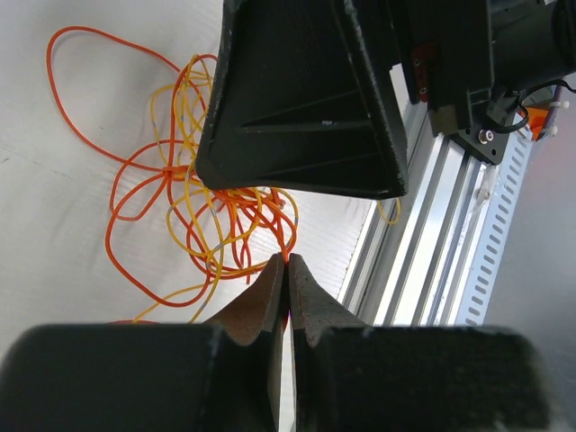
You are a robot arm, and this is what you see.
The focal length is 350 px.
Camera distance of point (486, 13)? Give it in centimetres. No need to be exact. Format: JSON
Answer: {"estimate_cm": 10}
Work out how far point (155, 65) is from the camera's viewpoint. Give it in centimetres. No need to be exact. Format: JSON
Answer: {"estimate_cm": 21}
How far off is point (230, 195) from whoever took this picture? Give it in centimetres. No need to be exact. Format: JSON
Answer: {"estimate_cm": 21}
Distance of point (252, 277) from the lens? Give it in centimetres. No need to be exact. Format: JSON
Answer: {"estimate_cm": 24}
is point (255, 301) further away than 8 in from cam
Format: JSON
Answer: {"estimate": false}
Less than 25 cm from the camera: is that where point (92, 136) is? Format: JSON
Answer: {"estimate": true}
